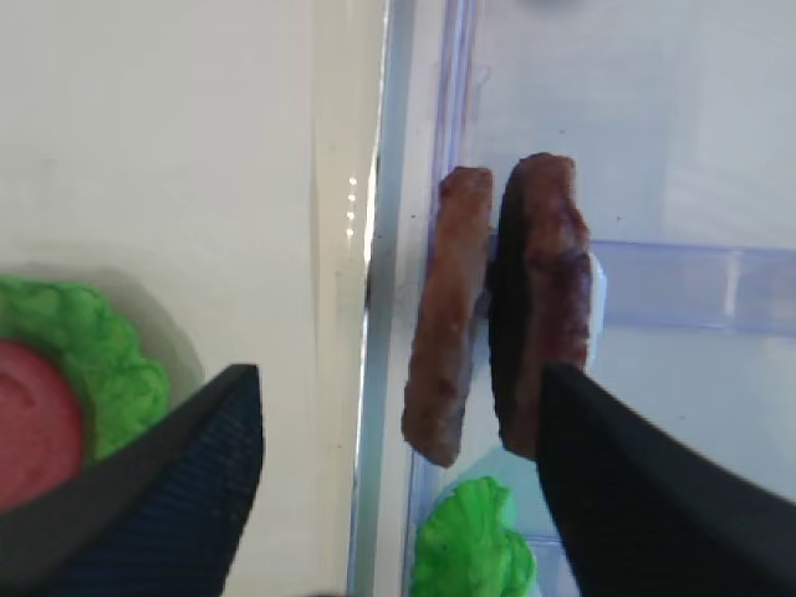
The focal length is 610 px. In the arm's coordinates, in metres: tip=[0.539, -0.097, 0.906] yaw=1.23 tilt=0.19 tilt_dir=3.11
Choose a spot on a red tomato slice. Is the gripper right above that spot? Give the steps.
Red tomato slice: pixel (40, 407)
Going straight down, the gripper lands at: (405, 357)
Offset right in the picture ≈ -0.134 m
Offset up in the picture ≈ -0.041 m
Picture right, in the arm's axes = (cos(yaw), sin(yaw)) = (cos(1.23), sin(1.23)) = (0.334, 0.942)
Picture up, in the arm's axes = (-sin(yaw), cos(yaw)) = (-0.942, 0.334)
Move = offset right * picture right + offset up * picture up = -0.134 * (0.334, 0.942) + (-0.041) * (-0.942, 0.334) = (-0.006, -0.140) m
New position = tip + move = (0.539, -0.097) + (-0.006, -0.140) = (0.533, -0.237) m
Length of the move = sqrt((-0.006)^2 + (-0.140)^2) = 0.140 m
Lined up (within 0.02 m)? 0.140 >= 0.02, so no
